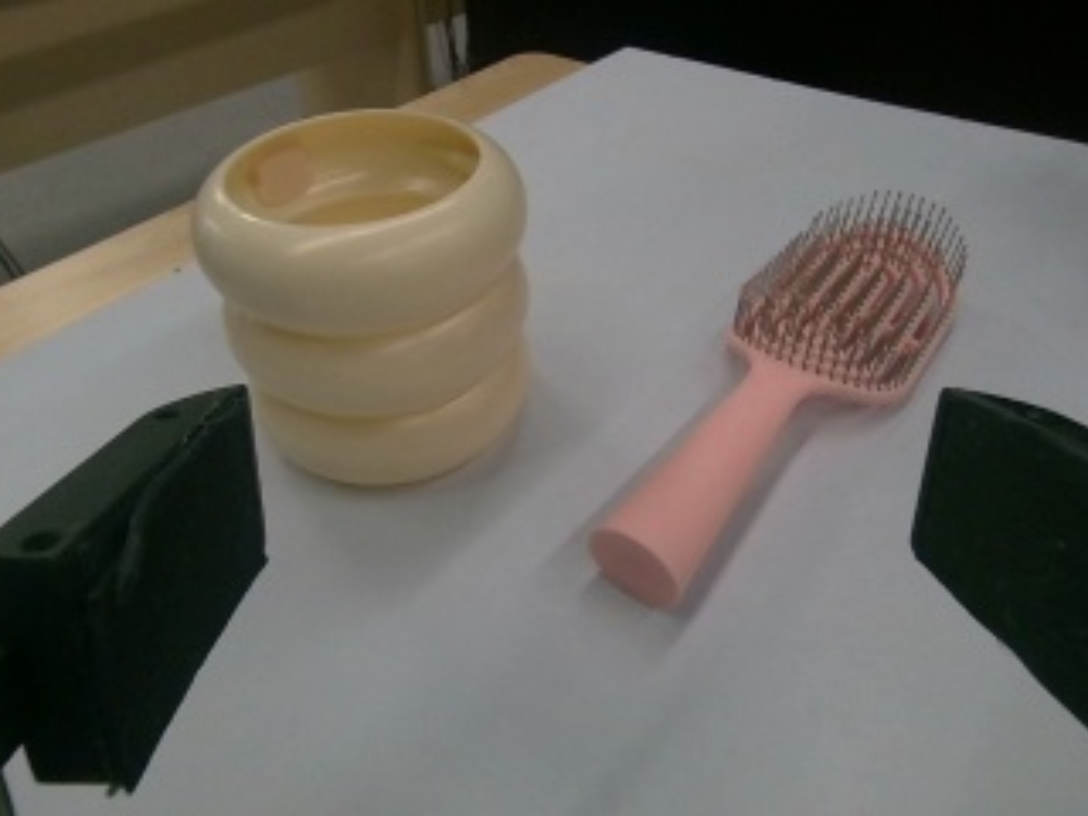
### Quick check: width of the brush handle at (651, 538)? In m, please.
0.026 meters

### How far into the scene is the pink brush at (841, 314), counting from the camera? In m, please.
0.293 meters

### Along the viewing direction, how far away is the brush handle at (651, 538)? In m, please.
0.206 meters

